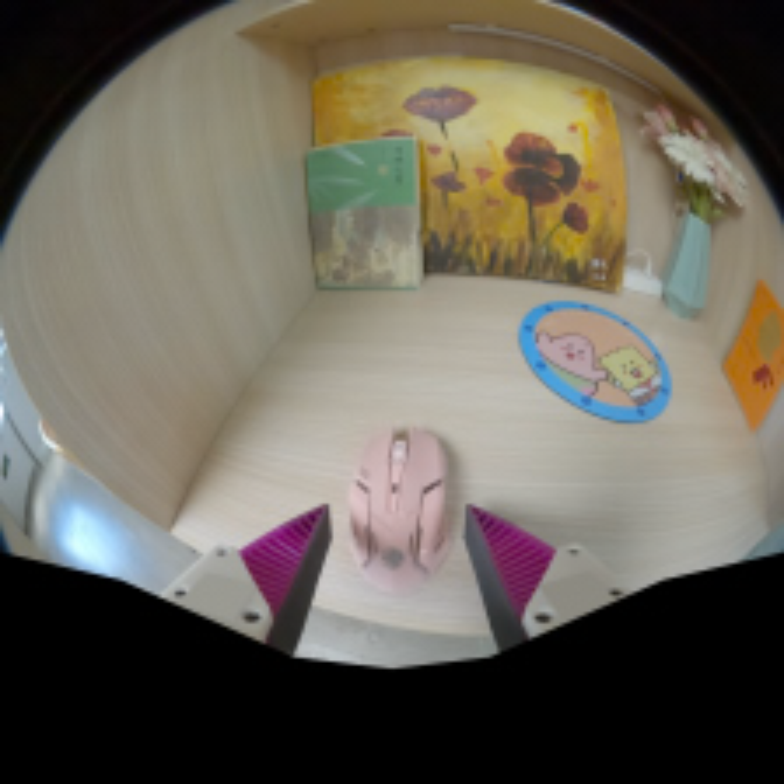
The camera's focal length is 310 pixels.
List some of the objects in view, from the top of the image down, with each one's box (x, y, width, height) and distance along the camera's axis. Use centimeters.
green book: [308, 136, 116, 154]; 36.9 cm
round blue coaster: [518, 301, 154, 123]; 29.6 cm
pink computer mouse: [350, 427, 98, 168]; 18.4 cm

